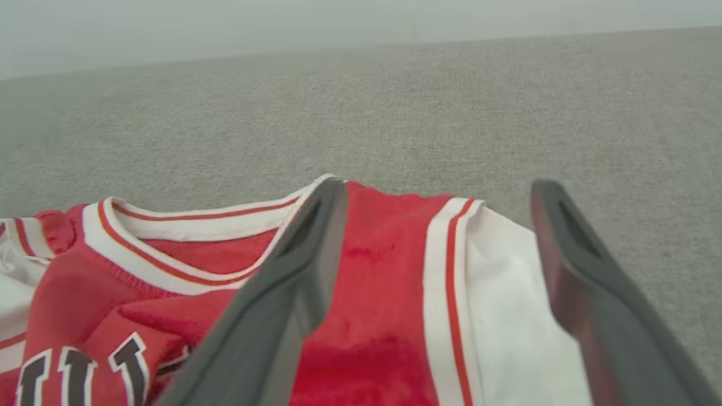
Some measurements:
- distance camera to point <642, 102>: 282 mm
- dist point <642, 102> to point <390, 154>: 173 mm
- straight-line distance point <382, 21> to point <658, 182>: 436 mm
